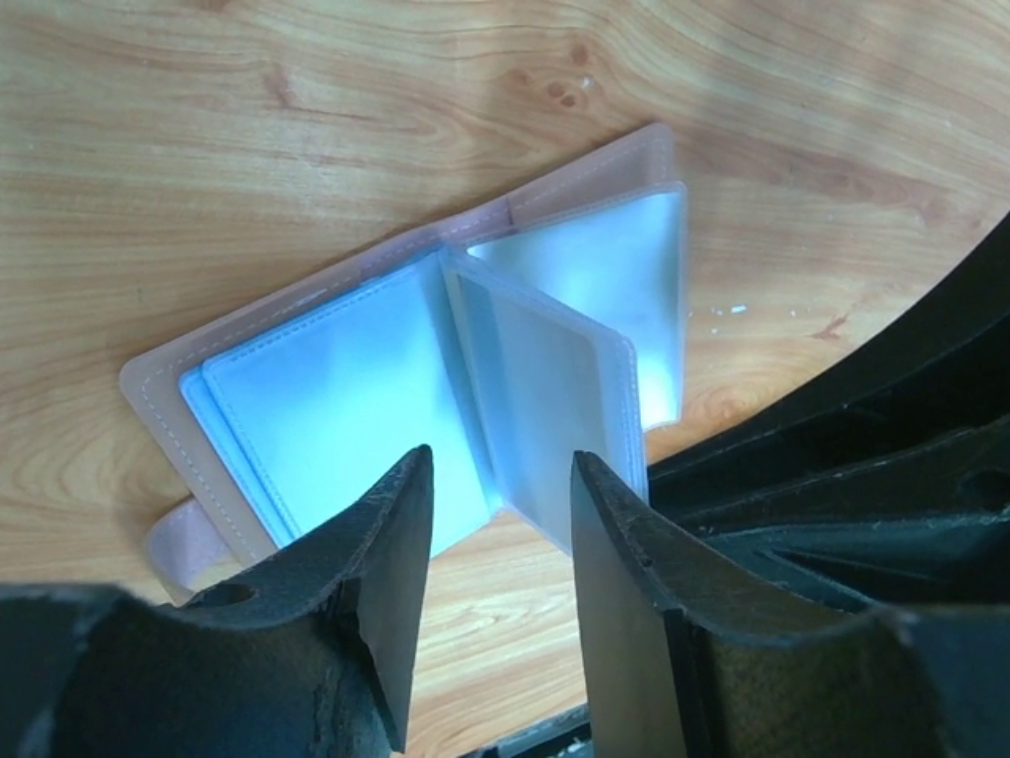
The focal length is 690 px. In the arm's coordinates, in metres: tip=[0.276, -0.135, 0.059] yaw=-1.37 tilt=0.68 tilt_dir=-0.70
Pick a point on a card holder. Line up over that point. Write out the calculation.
Card holder: at (325, 378)
Where the gripper would land: (414, 385)
Error right in the image ≈ -0.023 m
Error up in the image ≈ 0.009 m
Image right, in the arm's axes = (cos(yaw), sin(yaw)) = (cos(-1.37), sin(-1.37)) = (0.199, -0.980)
Image up, in the arm's axes = (-sin(yaw), cos(yaw)) = (0.980, 0.199)
Move = error right × image right + error up × image up = -0.023 × (0.199, -0.980) + 0.009 × (0.980, 0.199) = (0.004, 0.024) m
Goal = tip + move = (0.276, -0.135) + (0.004, 0.024) = (0.280, -0.111) m
Length of the move = √(0.004² + 0.024²) = 0.024 m
Already lined up (within 0.02 m)? 0.024 ≥ 0.02, so no
